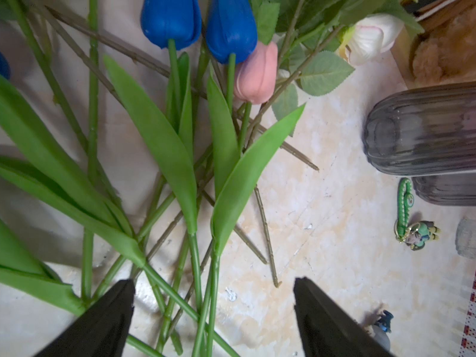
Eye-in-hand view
- left-right and up-down from the gripper axis to the pink tulip (inches): 1.3 right / 3.3 up
- forward TCP travel left to the pink tulip (inches): 3.8
